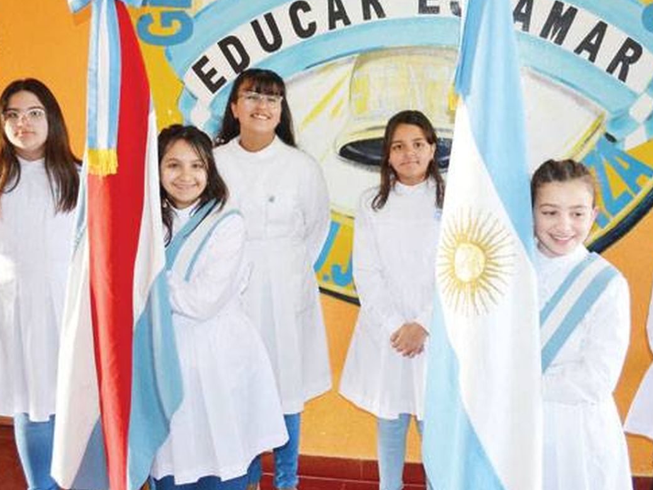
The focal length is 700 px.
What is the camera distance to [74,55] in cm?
291

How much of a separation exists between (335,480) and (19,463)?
1389 mm

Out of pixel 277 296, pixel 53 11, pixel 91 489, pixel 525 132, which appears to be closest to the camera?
pixel 525 132

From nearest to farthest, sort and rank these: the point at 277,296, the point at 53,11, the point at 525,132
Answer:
the point at 525,132, the point at 277,296, the point at 53,11

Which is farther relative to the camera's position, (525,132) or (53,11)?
(53,11)

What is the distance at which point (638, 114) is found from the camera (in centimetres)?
244

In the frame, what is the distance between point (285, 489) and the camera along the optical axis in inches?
105

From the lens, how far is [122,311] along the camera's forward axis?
5.56 ft

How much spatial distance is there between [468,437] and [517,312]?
0.30 m

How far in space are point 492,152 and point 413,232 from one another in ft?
2.62

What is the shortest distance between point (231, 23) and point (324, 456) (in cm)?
179

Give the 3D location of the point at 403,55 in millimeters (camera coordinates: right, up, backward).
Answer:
(289, 711, -2594)

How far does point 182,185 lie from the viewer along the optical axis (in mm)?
1881

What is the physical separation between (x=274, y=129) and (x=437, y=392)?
1190 millimetres

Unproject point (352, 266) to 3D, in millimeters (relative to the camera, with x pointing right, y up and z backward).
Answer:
(95, -76, -2538)

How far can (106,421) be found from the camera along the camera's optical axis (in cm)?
173

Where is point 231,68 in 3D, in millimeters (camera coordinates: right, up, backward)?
(-371, 690, -2744)

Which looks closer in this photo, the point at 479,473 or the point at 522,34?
the point at 479,473

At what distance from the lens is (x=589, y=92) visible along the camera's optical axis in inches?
97.2

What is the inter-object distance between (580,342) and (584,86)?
1.19m

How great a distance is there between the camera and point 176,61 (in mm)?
2783

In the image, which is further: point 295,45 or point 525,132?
point 295,45

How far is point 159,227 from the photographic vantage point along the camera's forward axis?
5.65 feet
